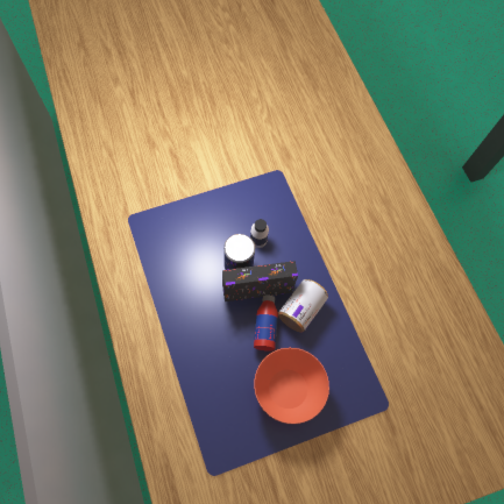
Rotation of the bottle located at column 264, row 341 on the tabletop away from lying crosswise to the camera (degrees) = 84°
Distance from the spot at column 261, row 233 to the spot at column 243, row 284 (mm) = 157 millimetres
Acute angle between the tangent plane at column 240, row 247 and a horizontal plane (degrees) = 0°
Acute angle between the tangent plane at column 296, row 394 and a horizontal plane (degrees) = 0°
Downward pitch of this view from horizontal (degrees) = 66°
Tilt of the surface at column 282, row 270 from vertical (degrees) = 89°
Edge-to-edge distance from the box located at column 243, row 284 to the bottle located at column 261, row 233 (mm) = 95 millimetres
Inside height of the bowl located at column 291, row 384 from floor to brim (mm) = 67 millimetres
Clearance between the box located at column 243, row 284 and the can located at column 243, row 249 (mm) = 18 millimetres
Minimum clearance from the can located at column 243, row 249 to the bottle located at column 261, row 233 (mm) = 29 millimetres
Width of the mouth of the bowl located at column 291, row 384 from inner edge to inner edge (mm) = 162 millimetres
